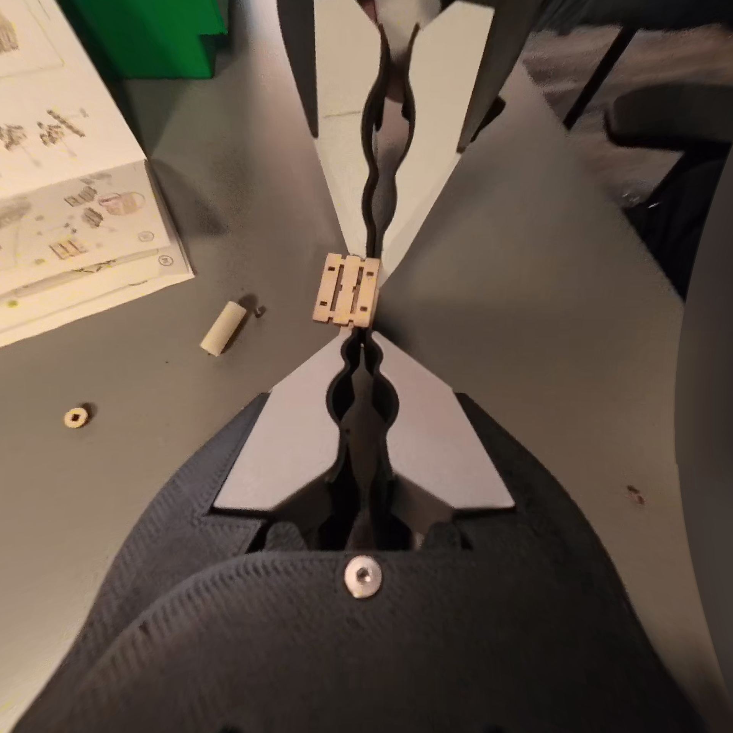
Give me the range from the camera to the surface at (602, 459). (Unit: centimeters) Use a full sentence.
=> The range from the camera to the surface at (602, 459) is 15.3 cm.
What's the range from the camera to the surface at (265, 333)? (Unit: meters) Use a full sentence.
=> The z-distance from the camera to the surface at (265, 333) is 0.160 m.
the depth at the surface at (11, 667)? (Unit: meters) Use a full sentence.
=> Relative to the camera, the surface at (11, 667) sits at a depth of 0.113 m.
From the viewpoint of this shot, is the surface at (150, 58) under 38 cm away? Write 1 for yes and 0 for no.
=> 1
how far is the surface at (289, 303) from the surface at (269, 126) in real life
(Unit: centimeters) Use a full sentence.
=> The distance separating the surface at (269, 126) and the surface at (289, 303) is roughly 12.9 cm.
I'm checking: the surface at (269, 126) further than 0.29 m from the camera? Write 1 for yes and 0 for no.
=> 0
